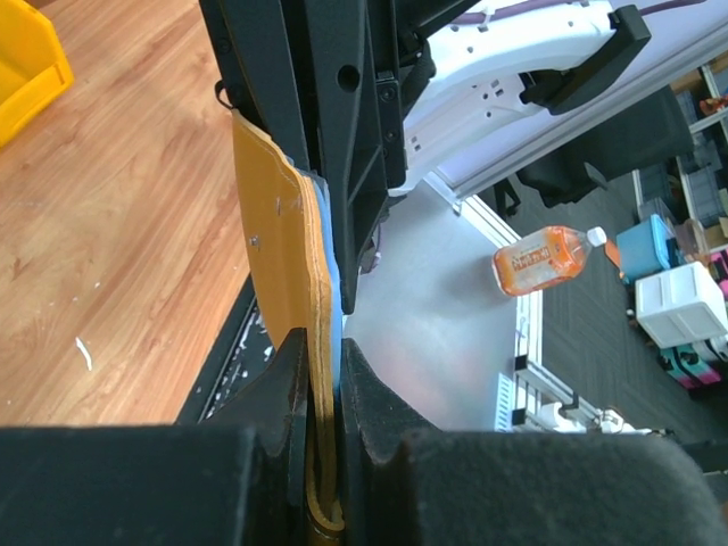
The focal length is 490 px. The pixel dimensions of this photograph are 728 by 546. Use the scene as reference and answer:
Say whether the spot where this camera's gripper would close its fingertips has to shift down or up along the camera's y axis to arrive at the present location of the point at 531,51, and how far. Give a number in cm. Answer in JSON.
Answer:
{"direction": "up", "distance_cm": 18.6}

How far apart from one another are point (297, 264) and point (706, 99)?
6013 millimetres

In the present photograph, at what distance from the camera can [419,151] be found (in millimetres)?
612

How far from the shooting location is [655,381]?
3.693 m

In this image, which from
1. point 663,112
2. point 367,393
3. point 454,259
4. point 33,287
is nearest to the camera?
point 367,393

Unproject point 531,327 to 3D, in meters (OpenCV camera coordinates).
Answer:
(0.340, 0.111, 1.028)

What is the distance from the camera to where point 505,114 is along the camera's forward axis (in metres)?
0.524

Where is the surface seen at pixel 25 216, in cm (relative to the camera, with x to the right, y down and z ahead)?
(-33.1, -5.5, 45.5)

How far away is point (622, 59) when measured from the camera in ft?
1.370

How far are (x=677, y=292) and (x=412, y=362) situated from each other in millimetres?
3518

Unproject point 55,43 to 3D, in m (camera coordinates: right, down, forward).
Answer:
(-0.312, -0.232, 0.472)

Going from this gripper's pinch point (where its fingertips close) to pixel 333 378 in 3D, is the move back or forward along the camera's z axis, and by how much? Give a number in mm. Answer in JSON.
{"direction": "back", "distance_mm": 38}

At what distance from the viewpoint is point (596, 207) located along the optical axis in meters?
4.213

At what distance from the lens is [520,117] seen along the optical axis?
0.517 meters

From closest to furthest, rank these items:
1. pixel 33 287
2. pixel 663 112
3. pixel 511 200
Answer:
pixel 33 287 < pixel 663 112 < pixel 511 200

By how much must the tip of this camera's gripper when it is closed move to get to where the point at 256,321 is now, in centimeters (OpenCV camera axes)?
(-12.0, 3.9, 44.2)

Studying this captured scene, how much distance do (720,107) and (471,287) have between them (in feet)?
16.768

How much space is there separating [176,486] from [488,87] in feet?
1.769

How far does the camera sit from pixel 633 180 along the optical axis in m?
5.107

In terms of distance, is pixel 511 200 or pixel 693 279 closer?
pixel 511 200

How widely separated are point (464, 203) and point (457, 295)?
0.226 metres

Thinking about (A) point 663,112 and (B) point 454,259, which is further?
(A) point 663,112

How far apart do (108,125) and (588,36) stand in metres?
0.495

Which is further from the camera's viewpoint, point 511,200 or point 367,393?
point 511,200

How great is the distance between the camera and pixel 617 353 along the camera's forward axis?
343.3 centimetres

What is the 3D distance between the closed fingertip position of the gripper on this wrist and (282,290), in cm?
2.3

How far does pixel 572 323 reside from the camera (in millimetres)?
3146
